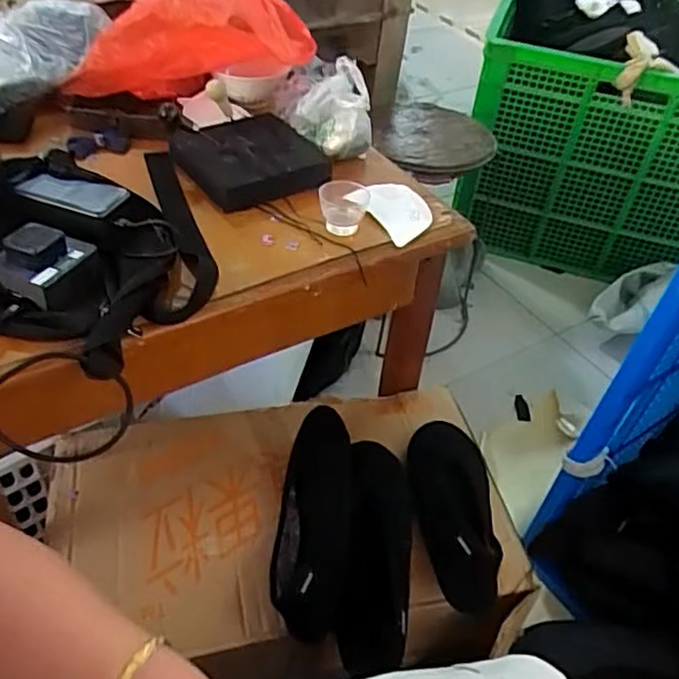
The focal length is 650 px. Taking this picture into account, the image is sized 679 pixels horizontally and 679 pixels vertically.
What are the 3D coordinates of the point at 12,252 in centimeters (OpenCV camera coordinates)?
(-29.5, -7.8, 58.3)

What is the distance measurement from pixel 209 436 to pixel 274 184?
1.135 ft

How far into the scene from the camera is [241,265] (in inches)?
25.79

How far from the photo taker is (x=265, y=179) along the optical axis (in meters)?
0.724

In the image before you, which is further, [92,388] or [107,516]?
[107,516]

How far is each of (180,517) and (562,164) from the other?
1158 millimetres

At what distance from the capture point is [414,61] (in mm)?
2482

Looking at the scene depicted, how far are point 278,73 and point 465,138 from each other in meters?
0.492

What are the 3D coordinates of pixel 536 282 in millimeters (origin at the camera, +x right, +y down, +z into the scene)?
(505, -146, 1659)

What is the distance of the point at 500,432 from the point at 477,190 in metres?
0.614

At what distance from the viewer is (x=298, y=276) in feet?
2.151

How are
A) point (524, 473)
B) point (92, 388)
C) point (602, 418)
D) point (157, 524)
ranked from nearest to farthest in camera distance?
point (92, 388) < point (157, 524) < point (602, 418) < point (524, 473)

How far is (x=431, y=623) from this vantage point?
72.8cm

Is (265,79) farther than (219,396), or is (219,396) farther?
(219,396)

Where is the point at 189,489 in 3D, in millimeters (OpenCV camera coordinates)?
(-183, 183, 789)

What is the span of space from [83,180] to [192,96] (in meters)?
0.279

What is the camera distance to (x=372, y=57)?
1355 millimetres

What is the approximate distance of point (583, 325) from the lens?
146.0cm

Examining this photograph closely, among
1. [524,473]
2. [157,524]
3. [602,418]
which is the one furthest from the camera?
[524,473]

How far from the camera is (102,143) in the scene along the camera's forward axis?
0.813m

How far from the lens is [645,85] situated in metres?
1.302

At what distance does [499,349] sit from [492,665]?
920 mm

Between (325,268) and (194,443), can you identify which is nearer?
(325,268)
